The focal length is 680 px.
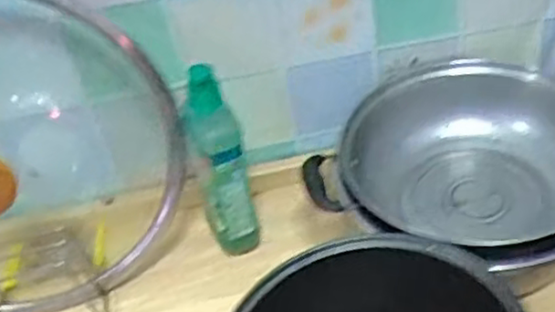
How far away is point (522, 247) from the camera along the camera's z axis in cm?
53.5

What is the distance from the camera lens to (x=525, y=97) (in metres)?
0.71

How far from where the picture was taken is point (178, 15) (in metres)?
0.69

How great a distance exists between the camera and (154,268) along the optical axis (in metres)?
0.72

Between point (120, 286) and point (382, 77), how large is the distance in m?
0.34

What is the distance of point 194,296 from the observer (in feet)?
2.31

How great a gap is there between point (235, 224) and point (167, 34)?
0.642 feet

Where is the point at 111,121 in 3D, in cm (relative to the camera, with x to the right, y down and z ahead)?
(-16.7, -3.5, 75.1)

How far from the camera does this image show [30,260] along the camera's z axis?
28.10 inches

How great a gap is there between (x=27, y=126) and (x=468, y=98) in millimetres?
466

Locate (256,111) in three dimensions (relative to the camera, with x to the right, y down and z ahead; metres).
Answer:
(-0.020, -0.048, 0.751)

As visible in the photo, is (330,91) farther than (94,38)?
Yes

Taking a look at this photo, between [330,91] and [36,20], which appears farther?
[330,91]

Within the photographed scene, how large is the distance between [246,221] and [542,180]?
312 millimetres

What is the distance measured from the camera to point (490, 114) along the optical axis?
28.46 inches

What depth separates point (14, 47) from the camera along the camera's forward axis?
67.9cm

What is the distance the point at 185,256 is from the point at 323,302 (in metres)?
0.20

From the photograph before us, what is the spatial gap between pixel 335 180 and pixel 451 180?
15.2 cm

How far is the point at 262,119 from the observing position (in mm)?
756

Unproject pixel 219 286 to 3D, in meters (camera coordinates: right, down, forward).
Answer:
(-0.055, 0.132, 0.707)
